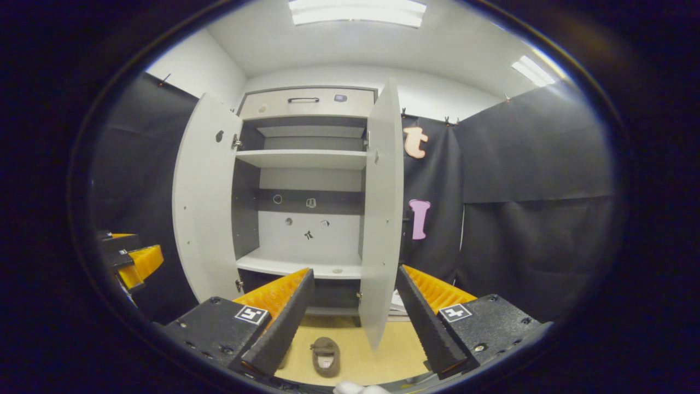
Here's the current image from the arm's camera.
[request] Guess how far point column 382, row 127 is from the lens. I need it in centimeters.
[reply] 38.8 cm
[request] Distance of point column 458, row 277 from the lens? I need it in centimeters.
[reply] 102.7 cm
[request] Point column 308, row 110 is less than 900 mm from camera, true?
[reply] Yes
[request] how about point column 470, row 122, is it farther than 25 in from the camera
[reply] Yes
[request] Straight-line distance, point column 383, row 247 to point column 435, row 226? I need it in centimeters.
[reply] 93.8 cm
